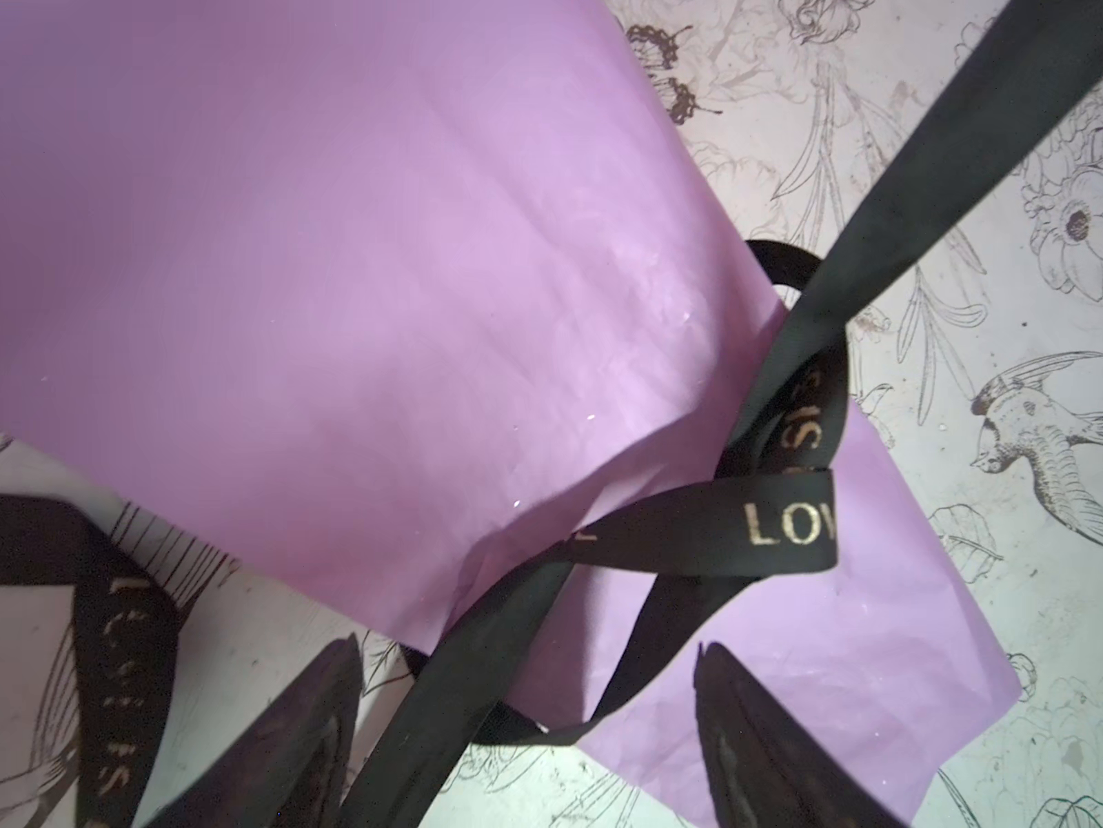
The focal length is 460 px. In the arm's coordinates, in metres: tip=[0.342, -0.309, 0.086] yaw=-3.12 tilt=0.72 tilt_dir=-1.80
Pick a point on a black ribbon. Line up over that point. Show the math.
Black ribbon: at (784, 530)
Going straight down, the gripper lands at: (490, 627)
Offset right in the image ≈ 0.067 m
Offset up in the image ≈ 0.026 m
Image right, in the arm's axes = (cos(yaw), sin(yaw)) = (cos(-3.12), sin(-3.12)) = (-1.000, -0.022)
Image up, in the arm's axes = (-sin(yaw), cos(yaw)) = (0.022, -1.000)
Move = offset right * image right + offset up * image up = 0.067 * (-1.000, -0.022) + 0.026 * (0.022, -1.000) = (-0.066, -0.027) m
New position = tip + move = (0.342, -0.309) + (-0.066, -0.027) = (0.276, -0.336) m
Distance to move = sqrt((-0.066)^2 + (-0.027)^2) = 0.071 m
Lined up before moving (within 0.02 m)? 0.071 >= 0.02, so no
